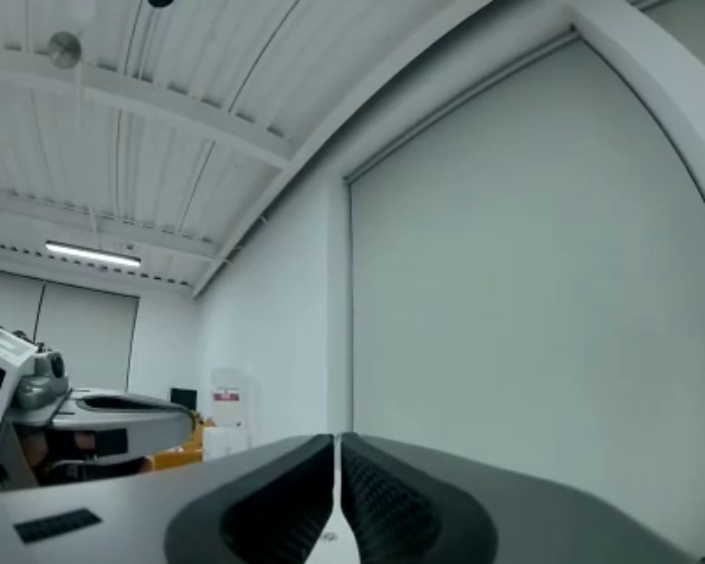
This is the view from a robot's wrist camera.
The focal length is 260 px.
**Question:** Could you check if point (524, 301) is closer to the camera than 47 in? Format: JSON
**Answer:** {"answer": true}

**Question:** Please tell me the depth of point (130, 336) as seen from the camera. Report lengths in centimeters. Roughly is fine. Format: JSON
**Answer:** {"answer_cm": 373}

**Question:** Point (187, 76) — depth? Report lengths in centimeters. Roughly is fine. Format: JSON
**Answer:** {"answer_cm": 127}

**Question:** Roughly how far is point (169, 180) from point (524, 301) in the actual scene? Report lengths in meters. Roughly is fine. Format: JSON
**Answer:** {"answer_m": 2.78}

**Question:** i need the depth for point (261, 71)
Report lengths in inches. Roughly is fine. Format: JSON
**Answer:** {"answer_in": 53}

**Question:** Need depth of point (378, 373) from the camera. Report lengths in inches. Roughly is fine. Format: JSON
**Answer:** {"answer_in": 49}

